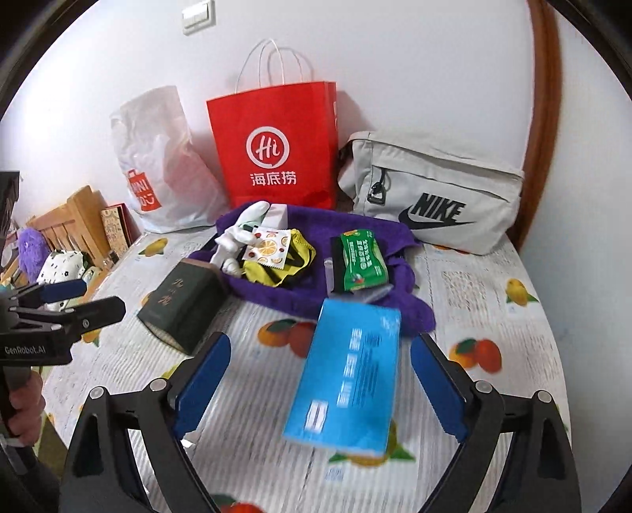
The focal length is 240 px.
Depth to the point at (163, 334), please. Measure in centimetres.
Around 24.9 cm.
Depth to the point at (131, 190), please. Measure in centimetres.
41.0 cm.
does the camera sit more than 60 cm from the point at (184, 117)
Nope.
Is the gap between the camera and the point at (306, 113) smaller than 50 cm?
Yep.
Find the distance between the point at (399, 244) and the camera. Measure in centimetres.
It's 37.9 cm away.
